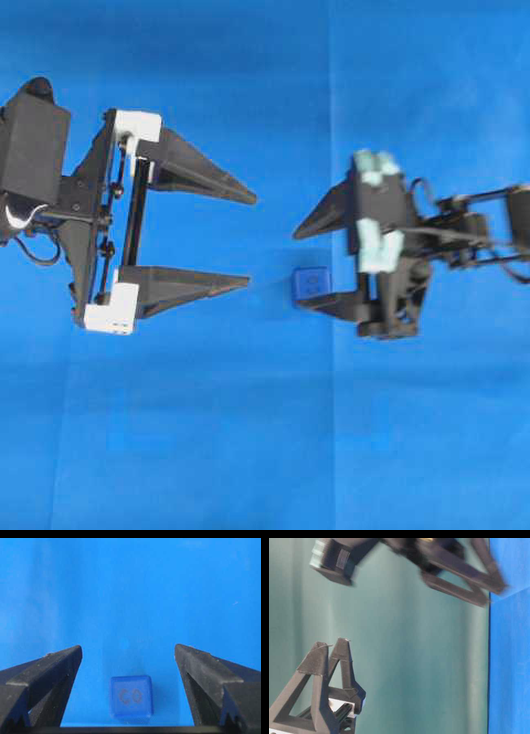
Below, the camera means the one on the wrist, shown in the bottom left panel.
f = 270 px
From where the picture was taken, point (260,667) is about 0.29 m away.
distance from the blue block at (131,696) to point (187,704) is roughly 0.09 m
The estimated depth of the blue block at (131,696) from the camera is 0.22 m.
